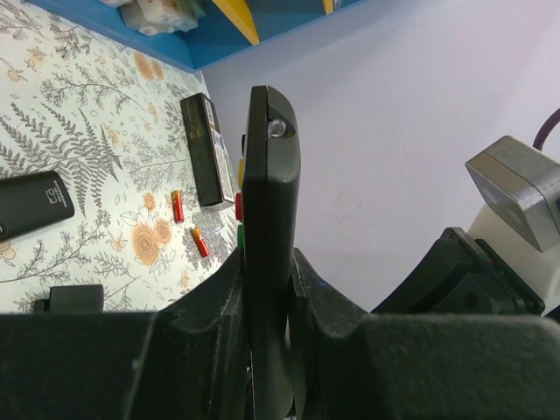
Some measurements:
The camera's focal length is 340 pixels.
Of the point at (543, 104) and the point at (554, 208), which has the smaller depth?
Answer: The point at (554, 208)
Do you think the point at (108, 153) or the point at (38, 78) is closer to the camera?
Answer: The point at (38, 78)
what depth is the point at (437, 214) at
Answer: About 70.0 cm
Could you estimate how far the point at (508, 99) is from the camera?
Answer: About 64.1 cm
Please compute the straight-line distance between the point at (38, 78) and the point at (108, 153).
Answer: About 8.7 cm
